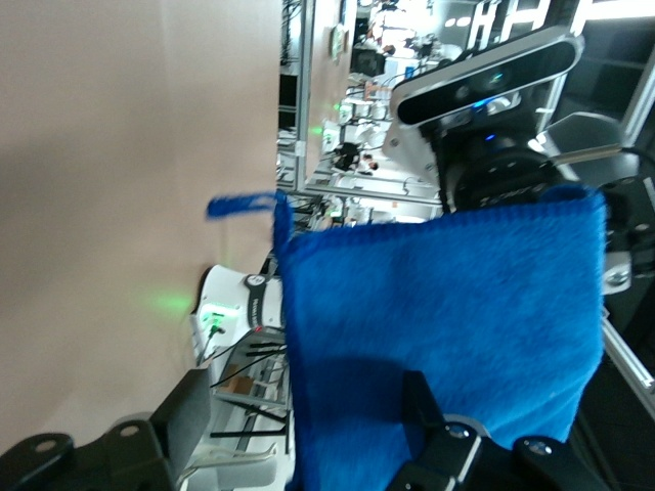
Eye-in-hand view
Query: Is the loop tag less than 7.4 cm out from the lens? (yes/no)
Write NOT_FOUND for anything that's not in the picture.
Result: no
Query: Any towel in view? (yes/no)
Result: yes
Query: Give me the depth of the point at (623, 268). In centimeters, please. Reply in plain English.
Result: That's 22.7 cm.
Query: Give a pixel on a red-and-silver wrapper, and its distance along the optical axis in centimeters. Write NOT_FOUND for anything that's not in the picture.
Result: NOT_FOUND
